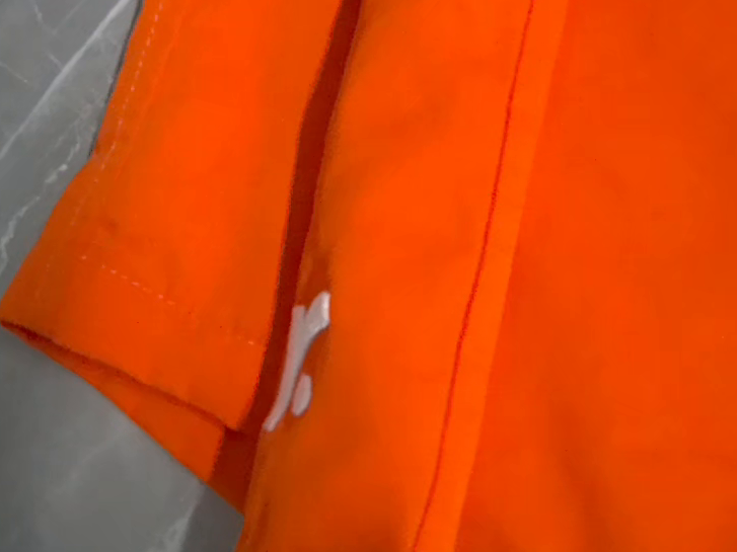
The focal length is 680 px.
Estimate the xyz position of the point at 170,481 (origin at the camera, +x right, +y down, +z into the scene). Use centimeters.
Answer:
(-4.8, 4.6, 15.9)

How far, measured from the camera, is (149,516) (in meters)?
0.160

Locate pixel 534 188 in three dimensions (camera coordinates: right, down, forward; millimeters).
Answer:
(32, -17, 142)

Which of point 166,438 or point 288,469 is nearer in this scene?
point 288,469

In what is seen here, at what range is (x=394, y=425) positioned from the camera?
5.08 inches

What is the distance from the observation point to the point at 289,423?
0.438ft

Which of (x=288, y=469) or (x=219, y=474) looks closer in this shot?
(x=288, y=469)

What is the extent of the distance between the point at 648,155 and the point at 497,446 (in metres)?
0.060

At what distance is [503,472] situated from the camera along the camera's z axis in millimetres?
138

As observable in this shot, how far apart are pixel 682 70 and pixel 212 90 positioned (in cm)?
10.1

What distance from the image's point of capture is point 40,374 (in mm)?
168

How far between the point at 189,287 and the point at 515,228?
0.244 feet

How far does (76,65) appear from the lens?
0.174 m

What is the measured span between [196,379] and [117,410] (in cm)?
2.6

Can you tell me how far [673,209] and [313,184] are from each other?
73mm

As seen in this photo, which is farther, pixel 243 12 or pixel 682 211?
pixel 243 12

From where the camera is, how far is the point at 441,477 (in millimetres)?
129

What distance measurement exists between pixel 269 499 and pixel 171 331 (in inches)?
1.81

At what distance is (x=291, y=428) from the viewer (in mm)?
133

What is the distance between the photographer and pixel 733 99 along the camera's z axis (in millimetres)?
136

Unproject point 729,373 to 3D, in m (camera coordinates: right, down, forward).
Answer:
(0.063, 0.016, 0.131)
